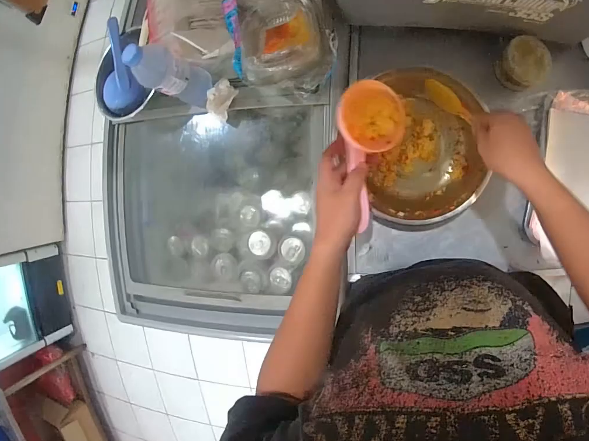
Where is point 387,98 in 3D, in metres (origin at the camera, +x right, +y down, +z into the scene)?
(0.123, -0.169, 0.466)

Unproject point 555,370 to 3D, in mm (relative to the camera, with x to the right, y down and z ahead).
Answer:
(180, 116, 194)

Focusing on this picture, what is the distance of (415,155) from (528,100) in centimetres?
23.8

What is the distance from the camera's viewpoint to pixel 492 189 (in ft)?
1.914

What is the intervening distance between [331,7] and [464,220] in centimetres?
44.5

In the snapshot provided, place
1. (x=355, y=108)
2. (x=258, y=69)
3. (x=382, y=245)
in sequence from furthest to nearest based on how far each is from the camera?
(x=382, y=245)
(x=258, y=69)
(x=355, y=108)

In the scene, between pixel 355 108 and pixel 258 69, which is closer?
pixel 355 108

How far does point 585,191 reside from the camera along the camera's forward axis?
1.624 feet

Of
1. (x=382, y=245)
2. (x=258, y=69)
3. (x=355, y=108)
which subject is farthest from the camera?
(x=382, y=245)

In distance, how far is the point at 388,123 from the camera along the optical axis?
1.540ft

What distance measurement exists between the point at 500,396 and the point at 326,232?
291 mm

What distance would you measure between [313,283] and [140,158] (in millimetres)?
596

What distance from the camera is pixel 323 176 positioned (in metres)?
0.485

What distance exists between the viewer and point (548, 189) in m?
0.323

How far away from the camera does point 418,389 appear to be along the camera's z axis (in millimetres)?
229

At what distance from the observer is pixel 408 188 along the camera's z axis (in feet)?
1.969

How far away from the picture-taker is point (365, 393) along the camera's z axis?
0.798 ft

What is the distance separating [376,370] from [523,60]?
53.4cm

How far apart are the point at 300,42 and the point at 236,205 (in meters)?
0.472

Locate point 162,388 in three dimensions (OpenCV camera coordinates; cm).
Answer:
(-85.2, 96.8, 188.4)

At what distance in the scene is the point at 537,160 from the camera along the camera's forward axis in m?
0.337
